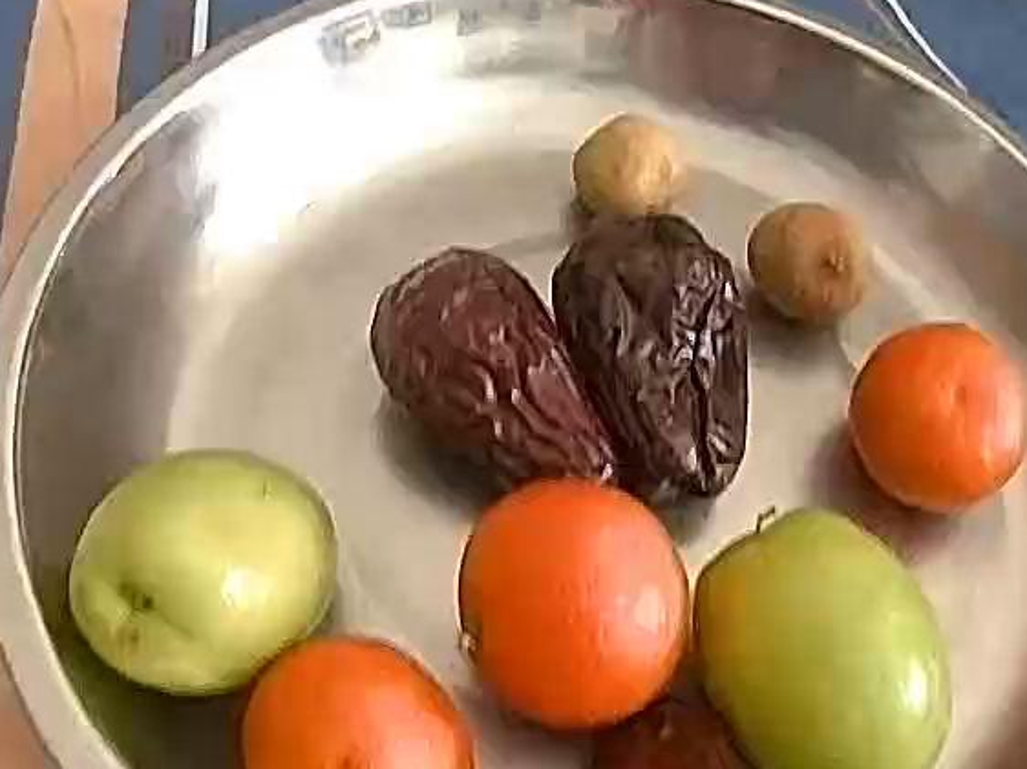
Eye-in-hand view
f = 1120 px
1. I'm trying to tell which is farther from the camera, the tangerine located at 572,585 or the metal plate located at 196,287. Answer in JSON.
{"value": "metal plate"}
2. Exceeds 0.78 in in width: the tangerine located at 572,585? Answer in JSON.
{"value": true}
